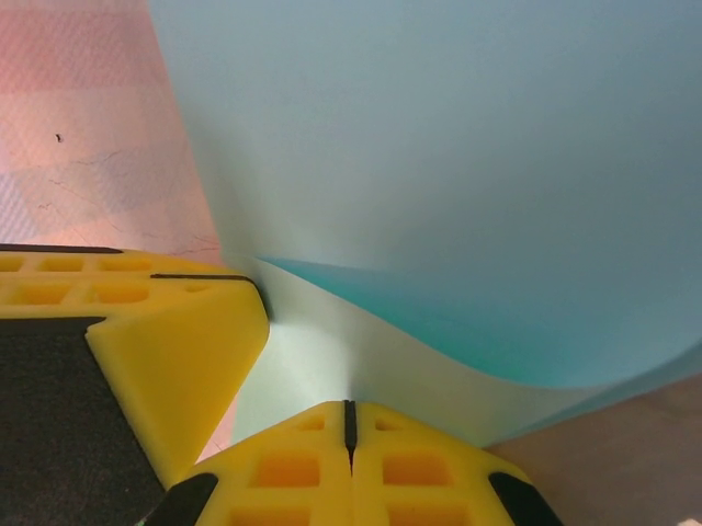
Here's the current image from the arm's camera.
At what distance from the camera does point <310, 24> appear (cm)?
6.4
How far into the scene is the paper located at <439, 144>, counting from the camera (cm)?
5.7
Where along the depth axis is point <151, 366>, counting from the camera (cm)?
7.2
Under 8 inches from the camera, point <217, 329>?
yes
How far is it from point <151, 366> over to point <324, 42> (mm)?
59
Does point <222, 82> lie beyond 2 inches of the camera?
yes
